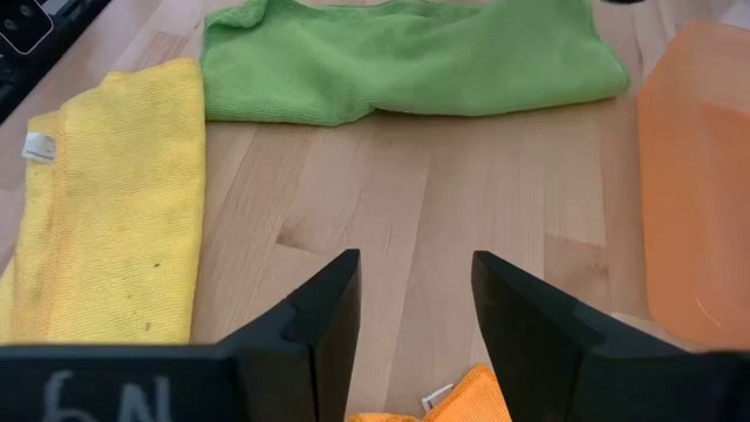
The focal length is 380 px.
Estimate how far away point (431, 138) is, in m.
0.305
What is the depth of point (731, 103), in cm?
34.6
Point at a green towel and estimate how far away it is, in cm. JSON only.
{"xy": [308, 65], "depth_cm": 32.5}
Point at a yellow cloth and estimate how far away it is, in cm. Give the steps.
Position in the image: (97, 283)
Edge pixels: (26, 201), (203, 201)
Size in pixels = 203 - 26 = 177 px
Actual size ≈ 11.1 cm
Distance from the camera = focal length · actual size / size in pixels = 380 · 11.1 / 177 = 23.8 cm
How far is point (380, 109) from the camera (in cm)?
31.5
